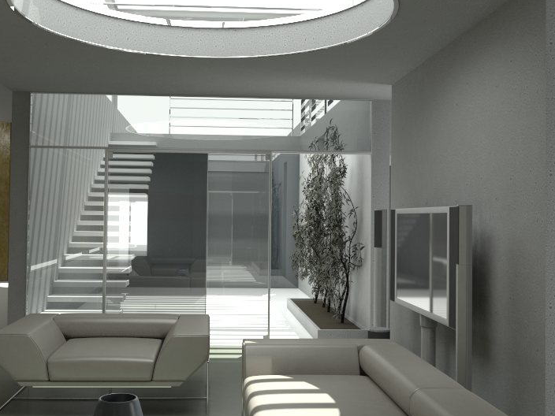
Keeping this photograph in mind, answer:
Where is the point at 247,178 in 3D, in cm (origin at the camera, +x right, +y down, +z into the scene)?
(-33, -32, 755)

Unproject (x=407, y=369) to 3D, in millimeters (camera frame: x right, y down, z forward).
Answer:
(683, 855, 3739)

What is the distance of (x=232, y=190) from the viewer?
754 cm

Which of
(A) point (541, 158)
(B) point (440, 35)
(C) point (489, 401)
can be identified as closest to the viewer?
(A) point (541, 158)

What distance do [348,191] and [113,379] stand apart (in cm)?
493

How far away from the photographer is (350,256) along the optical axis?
8800 mm

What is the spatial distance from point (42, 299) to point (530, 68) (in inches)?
216

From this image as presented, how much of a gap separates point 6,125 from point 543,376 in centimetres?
1290

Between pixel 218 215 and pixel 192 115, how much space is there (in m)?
1.12

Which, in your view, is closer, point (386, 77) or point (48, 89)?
point (386, 77)

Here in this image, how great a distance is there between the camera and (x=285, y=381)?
409cm

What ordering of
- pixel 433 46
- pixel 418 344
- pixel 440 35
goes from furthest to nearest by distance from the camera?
pixel 418 344 → pixel 433 46 → pixel 440 35

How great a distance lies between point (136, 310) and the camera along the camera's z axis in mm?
7419

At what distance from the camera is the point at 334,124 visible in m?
7.70

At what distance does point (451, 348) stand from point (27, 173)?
15.5ft

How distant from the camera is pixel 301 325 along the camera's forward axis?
902 cm

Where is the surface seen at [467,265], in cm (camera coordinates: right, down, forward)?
(108, 33, 405)

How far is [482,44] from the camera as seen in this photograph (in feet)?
15.2

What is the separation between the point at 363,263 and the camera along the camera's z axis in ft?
26.5

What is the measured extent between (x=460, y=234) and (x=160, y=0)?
2.75 metres

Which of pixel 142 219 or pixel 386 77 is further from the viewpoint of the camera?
pixel 142 219

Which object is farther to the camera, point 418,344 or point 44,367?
point 418,344

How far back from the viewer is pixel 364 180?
806cm
